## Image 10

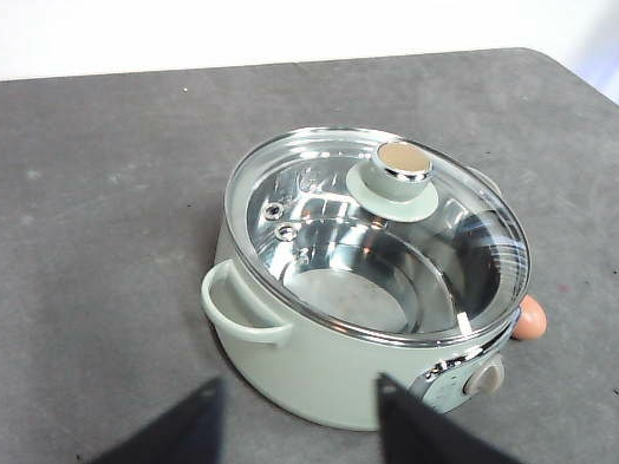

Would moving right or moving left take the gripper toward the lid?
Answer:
right
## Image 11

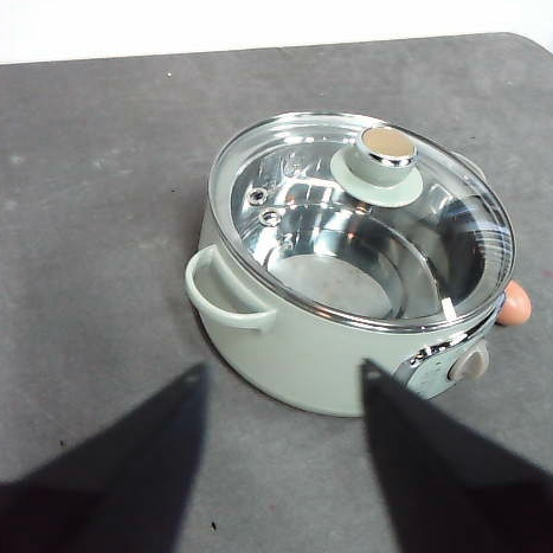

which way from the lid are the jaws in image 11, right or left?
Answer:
left
